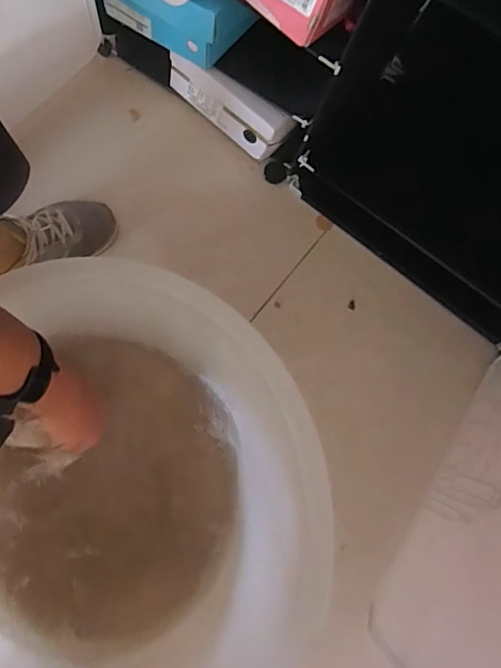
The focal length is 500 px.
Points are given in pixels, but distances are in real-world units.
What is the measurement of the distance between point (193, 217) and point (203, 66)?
0.226 m

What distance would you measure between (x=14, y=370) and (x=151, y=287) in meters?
0.190

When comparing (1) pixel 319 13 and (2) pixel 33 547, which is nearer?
(1) pixel 319 13

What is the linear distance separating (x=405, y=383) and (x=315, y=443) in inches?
8.23

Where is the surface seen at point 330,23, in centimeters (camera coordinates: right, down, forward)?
(8.8, -32.7, 47.8)

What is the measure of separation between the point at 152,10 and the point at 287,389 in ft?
1.635

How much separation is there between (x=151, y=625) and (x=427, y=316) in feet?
1.689

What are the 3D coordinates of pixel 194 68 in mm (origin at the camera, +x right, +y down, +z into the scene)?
(-77, -380, 643)

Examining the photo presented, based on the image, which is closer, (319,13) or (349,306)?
(319,13)

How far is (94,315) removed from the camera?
24.38 inches

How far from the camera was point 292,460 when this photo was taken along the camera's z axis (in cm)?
63.4

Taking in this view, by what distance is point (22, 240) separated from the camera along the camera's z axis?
0.598m

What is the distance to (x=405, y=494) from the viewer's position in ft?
2.387

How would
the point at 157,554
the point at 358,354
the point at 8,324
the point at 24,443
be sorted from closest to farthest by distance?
the point at 8,324 < the point at 24,443 < the point at 157,554 < the point at 358,354

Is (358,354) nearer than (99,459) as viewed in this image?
No

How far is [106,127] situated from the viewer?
28.58 inches

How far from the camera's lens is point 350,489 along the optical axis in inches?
29.69

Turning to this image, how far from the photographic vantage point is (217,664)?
0.630 metres

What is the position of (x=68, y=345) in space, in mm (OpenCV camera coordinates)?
(-247, 10, 672)

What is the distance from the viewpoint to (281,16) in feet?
1.509

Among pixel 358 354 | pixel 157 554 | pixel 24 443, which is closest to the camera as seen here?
pixel 24 443

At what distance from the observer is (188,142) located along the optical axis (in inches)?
29.53

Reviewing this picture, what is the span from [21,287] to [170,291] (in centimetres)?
17.3
